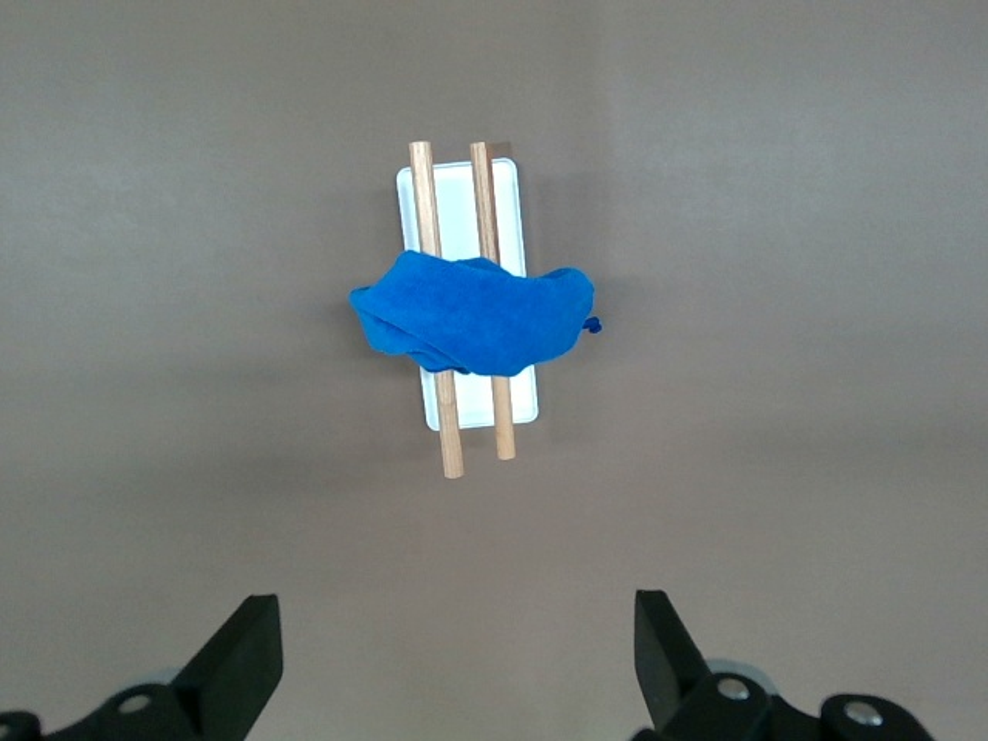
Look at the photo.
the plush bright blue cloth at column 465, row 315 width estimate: 0.080 m.
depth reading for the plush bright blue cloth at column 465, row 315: 0.399 m.
